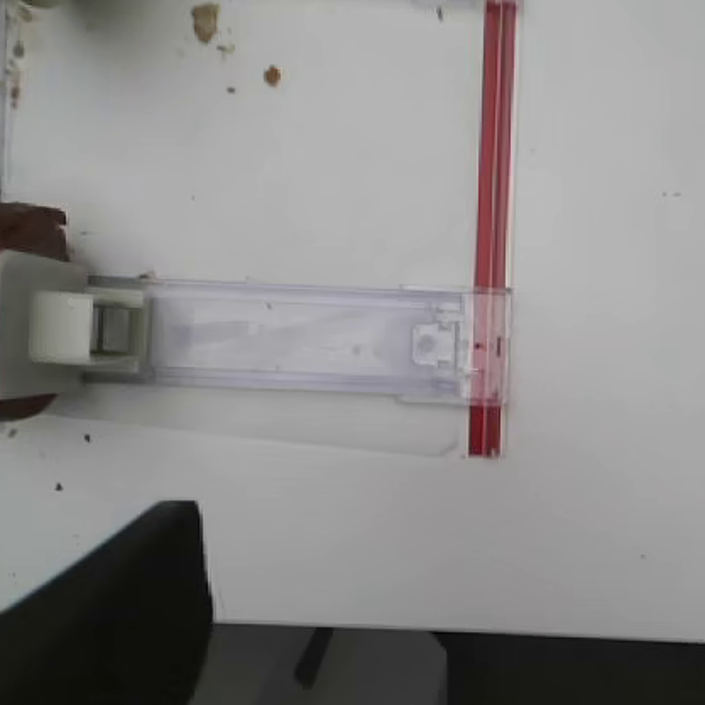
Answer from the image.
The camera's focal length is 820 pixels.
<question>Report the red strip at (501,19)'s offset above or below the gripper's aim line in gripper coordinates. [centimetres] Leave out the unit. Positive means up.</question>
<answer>7.2</answer>
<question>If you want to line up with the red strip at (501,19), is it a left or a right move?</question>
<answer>right</answer>
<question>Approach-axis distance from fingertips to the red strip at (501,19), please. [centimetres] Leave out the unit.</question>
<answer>18.9</answer>
